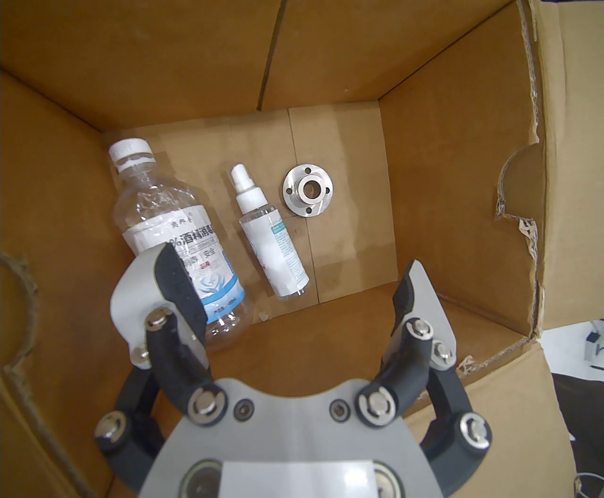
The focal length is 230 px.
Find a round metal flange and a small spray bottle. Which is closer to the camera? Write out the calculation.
Round metal flange: pixel (308, 189), depth: about 25.2 cm
Small spray bottle: pixel (271, 245), depth: about 21.4 cm
Compare the depths: 21.4 < 25.2
Closer to the camera: small spray bottle
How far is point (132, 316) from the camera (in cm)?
8.2
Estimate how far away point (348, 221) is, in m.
0.274
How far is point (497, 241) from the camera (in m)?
0.171
